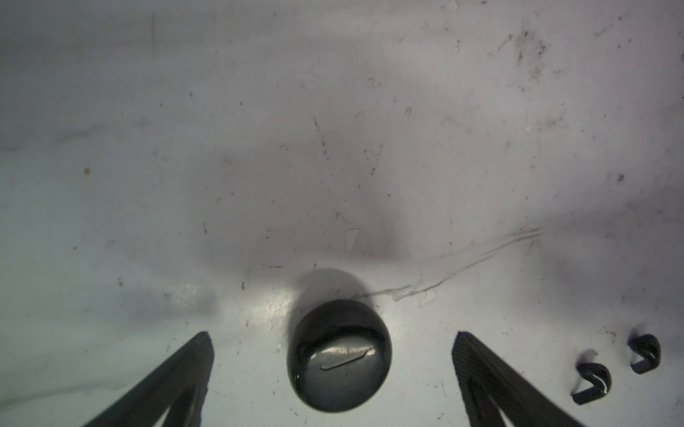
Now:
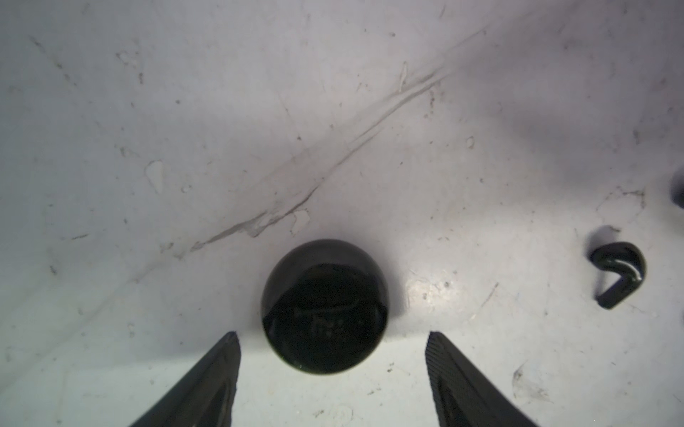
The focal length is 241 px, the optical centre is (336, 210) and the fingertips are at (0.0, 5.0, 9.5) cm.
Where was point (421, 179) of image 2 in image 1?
[507, 291]
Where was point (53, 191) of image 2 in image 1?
[274, 227]
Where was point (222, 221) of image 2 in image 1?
[379, 284]
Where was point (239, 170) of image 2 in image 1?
[406, 252]
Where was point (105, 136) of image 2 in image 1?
[330, 201]
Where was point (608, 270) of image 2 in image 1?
[586, 379]
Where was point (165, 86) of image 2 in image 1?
[385, 181]
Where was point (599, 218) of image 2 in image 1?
[589, 343]
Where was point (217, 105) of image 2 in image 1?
[412, 205]
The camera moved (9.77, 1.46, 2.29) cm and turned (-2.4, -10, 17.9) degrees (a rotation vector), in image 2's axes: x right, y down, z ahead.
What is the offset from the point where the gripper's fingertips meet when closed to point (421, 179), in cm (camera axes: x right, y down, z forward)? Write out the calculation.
Match in image 1: (507, 291)
Lens distortion: small
With the camera's turn undone = (507, 291) rotated by (2.4, 10, -17.9) degrees = (597, 220)
Parallax in x = 597 - 421 = 176 px
Pixels from centre = 597 - 336 = 261 px
Depth = (focal length * move right - pixels from centre * move ahead) / parallax = (241 * 9.77 - 261 * 2.29) / 176 = (2354.57 - 597.69) / 176 = 1756.88 / 176 = 10.0 cm
Right of the camera = (x - centre x) * depth / focal length = (421 - 336) * 10.0 / 241 = 3.5 cm
Down from the camera = (y - centre y) * depth / focal length = (179 - 210) * 10.0 / 241 = -1.3 cm
From the fingertips = (right, down, depth) - fingertips = (3.5, -1.3, 10.0) - (0.0, 5.0, 9.5) = (3.5, -6.3, 0.5) cm
Between the fingers? no
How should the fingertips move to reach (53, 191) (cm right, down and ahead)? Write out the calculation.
Match in image 1: (274, 227)
Lens distortion: small
With the camera's turn undone = (274, 227) rotated by (2.4, 10, -17.9) degrees = (323, 228)
Parallax in x = 323 - 53 = 270 px
Pixels from centre = 323 - 336 = -13 px
Depth = (focal length * move right - pixels from centre * move ahead) / parallax = (241 * 9.77 - (-13) * 2.29) / 270 = (2354.57 - (-29.77)) / 270 = 2384.34 / 270 = 8.8 cm
Right of the camera = (x - centre x) * depth / focal length = (53 - 336) * 8.8 / 241 = -10.3 cm
Down from the camera = (y - centre y) * depth / focal length = (191 - 210) * 8.8 / 241 = -0.7 cm
From the fingertips = (right, down, depth) - fingertips = (-10.3, -0.7, 8.8) - (0.0, 5.0, 9.5) = (-10.3, -5.7, -0.7) cm
Between the fingers? no
